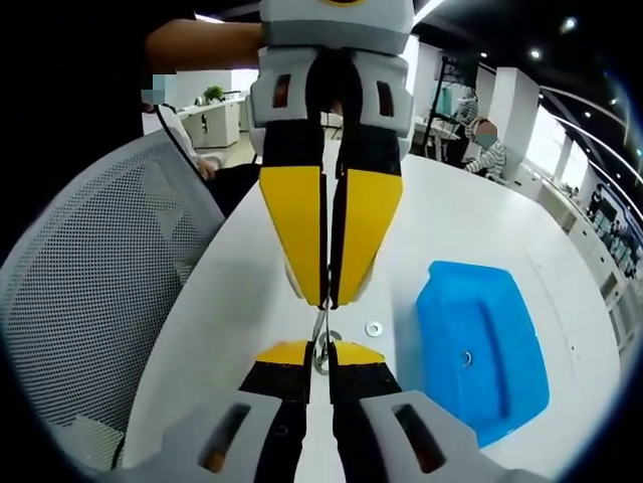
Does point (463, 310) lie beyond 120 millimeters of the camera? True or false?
true
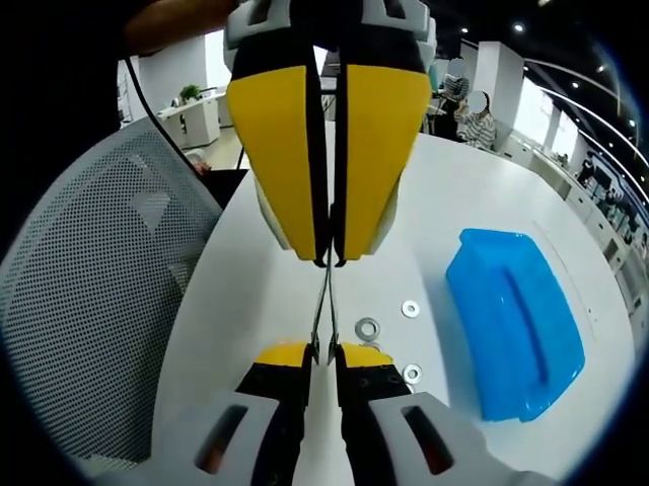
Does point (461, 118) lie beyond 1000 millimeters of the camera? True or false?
true
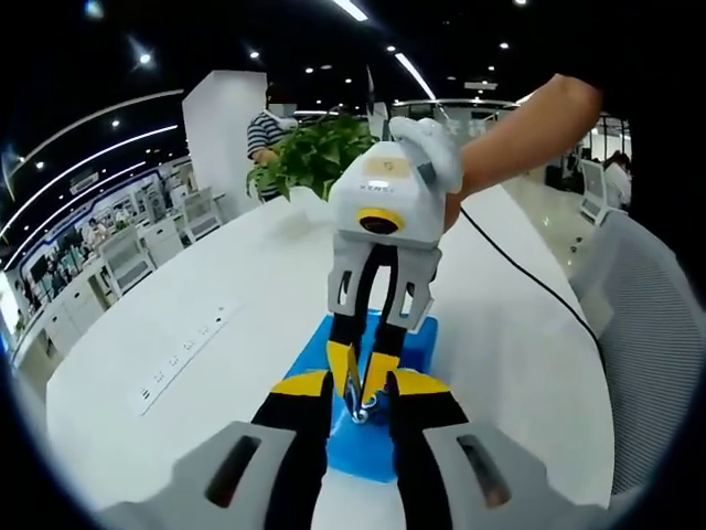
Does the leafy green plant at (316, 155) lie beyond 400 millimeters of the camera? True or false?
true
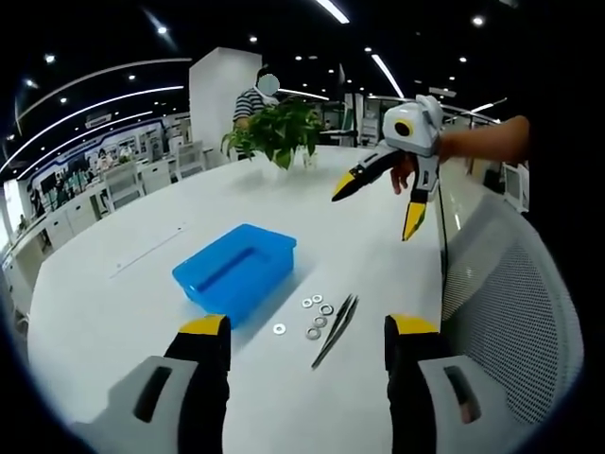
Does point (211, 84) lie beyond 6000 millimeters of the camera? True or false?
false
